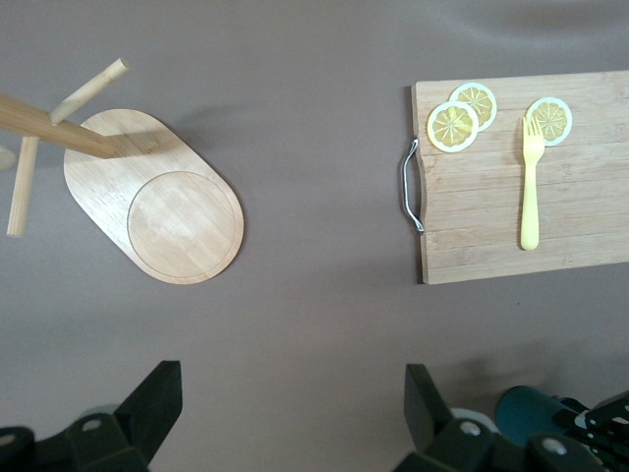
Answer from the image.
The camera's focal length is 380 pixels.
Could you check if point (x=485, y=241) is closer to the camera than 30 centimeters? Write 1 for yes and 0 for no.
0
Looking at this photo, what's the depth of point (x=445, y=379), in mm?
It's roughly 489 millimeters from the lens.
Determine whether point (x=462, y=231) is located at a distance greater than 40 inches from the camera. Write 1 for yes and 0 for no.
0
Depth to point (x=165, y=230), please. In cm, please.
Roughly 42.7 centimeters from the viewpoint.
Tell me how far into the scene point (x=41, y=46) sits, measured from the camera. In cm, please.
About 40.7 centimeters from the camera.
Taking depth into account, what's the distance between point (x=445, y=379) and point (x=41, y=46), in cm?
The distance is about 60.8 centimeters.
